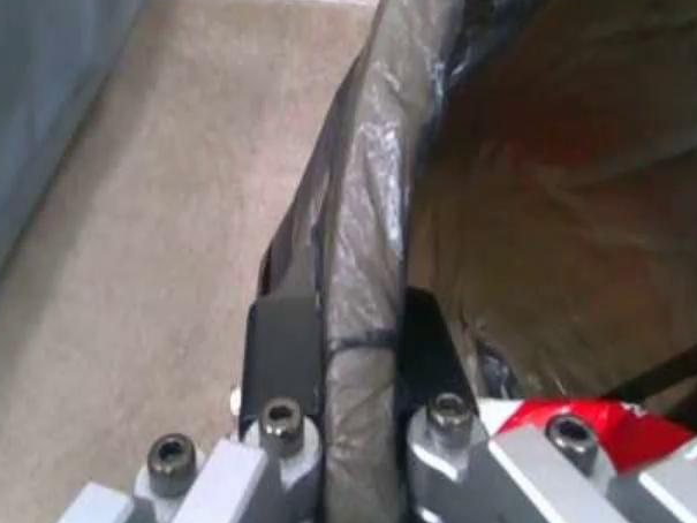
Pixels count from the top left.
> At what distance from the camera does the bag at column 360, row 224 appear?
Around 11.5 cm.
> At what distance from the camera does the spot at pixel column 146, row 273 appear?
Around 65.4 cm.
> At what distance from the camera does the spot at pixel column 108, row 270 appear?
Around 65.6 cm.
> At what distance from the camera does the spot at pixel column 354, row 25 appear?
Around 93.6 cm.
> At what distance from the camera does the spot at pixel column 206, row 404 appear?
Around 57.6 cm.
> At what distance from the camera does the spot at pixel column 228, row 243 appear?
Around 68.0 cm.
